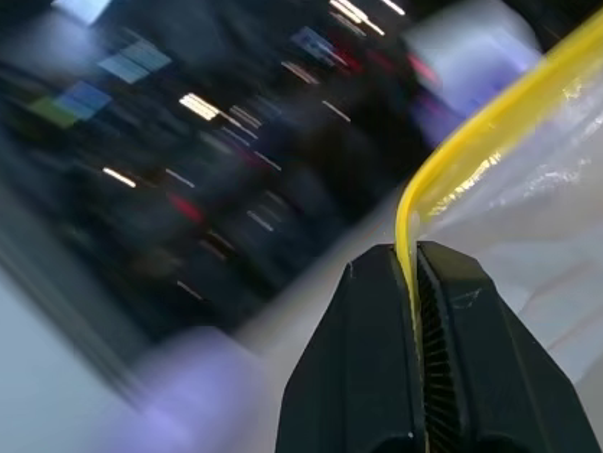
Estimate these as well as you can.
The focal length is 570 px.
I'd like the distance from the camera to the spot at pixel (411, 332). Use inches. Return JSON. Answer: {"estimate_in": 2.8}
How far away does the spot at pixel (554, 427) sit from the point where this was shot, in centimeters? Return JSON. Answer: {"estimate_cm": 5.9}
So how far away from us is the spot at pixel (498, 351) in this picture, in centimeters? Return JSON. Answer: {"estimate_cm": 6.6}
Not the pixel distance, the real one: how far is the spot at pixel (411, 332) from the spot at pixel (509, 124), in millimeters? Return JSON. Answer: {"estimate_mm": 54}
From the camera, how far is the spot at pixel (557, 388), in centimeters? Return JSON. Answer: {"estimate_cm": 6.3}
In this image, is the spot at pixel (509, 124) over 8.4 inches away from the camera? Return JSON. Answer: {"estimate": false}
